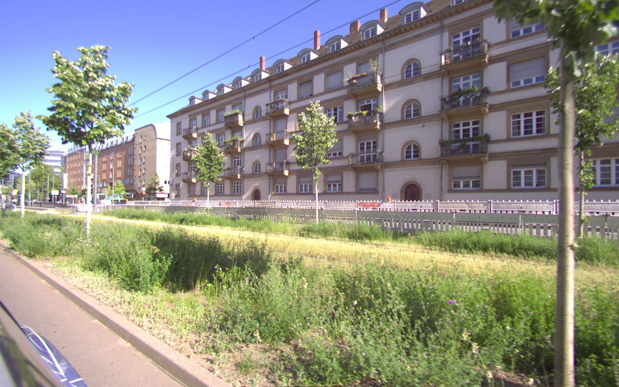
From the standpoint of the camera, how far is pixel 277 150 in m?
35.2

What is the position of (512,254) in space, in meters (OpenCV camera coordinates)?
(5.84, 1.70, 9.06)

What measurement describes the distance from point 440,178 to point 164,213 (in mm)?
23072

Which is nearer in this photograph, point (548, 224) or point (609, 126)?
point (609, 126)

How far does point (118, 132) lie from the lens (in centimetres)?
889

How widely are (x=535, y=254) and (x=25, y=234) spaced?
45.8ft

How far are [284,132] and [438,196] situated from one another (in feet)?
57.8

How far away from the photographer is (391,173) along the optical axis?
26011 mm

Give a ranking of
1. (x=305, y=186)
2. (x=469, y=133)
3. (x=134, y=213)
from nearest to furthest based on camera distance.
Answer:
(x=469, y=133) < (x=134, y=213) < (x=305, y=186)

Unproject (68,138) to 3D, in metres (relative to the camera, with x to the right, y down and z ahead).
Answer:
(-6.15, -1.37, 8.38)

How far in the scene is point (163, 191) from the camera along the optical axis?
246 feet

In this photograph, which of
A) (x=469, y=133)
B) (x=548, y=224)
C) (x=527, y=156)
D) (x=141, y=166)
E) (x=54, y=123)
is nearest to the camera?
(x=54, y=123)

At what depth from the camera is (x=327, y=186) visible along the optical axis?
30587mm

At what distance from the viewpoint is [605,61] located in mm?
2081

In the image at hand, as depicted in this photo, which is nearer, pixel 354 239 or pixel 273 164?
pixel 354 239

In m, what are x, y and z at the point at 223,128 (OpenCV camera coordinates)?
(-10.59, -8.15, 42.13)

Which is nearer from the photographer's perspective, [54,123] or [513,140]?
[54,123]

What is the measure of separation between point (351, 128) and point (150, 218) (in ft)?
58.2

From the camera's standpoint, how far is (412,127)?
24964 millimetres

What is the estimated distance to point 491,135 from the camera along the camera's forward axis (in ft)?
69.9

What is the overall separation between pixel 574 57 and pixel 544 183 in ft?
72.0

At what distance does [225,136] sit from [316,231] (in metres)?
31.3

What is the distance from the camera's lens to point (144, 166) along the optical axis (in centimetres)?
7798
